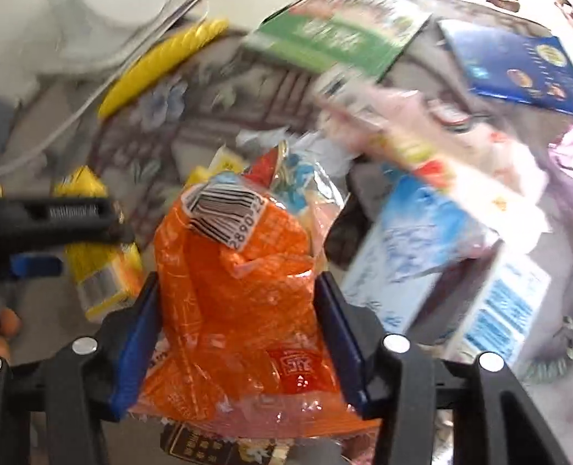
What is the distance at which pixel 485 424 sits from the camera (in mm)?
55

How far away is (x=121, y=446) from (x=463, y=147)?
0.311 metres

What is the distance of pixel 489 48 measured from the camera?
14.69 inches

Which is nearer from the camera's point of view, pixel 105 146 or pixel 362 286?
pixel 362 286

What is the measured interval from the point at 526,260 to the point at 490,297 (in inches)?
1.84

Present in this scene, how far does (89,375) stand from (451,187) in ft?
0.583

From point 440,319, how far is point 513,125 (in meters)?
0.250

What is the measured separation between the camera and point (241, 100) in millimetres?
349

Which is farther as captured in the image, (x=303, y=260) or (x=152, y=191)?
(x=152, y=191)

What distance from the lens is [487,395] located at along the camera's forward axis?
0.061 meters

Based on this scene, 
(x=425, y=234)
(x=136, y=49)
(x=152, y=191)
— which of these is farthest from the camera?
(x=136, y=49)

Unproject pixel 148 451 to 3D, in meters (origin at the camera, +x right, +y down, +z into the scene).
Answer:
(-0.092, 0.165, 0.196)

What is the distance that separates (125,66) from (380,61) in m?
0.340

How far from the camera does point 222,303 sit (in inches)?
4.31

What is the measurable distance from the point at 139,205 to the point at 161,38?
298 millimetres

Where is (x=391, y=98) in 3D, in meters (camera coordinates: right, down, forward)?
(0.066, -0.079, 0.187)

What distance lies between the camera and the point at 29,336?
0.758ft

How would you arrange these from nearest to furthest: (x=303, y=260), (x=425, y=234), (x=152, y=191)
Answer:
(x=303, y=260)
(x=425, y=234)
(x=152, y=191)

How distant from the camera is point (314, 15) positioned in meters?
0.408

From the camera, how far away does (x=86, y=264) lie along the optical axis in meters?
0.187

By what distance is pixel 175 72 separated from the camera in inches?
15.16

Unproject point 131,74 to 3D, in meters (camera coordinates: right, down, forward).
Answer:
(-0.186, -0.191, 0.348)

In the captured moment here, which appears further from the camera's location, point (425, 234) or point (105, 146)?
point (105, 146)
